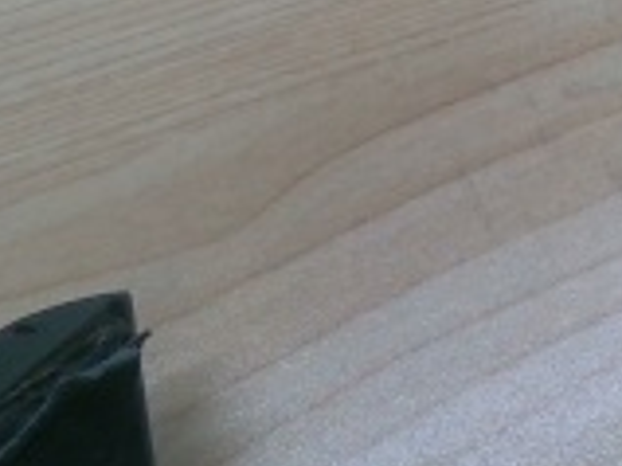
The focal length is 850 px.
> depth of the point at [213, 456]
Report lengths in millimetres.
101mm.
> What depth would a depth sensor at the camera report for the point at [616, 131]? Report lengths in millimetres.
112mm.
> Give an estimate of the distance between the point at [584, 464] and the point at [52, 197]. Report lengths in millimetres.
78mm.
> Tell me by how much the point at [52, 197] is farther from the camera than the point at [33, 432]. Report lengths in millimetres.
50mm.
> Give me the direct distance from the point at [616, 131] to the point at [60, 48]. Report lengths in millimetres.
82mm.
> Could you tell me how far apart the point at [13, 405] and the point at [33, 432] really are? Report lengths in millimetres.
3mm.
> Would the point at [584, 464] be farther from the viewpoint than the point at [60, 48]?
No.
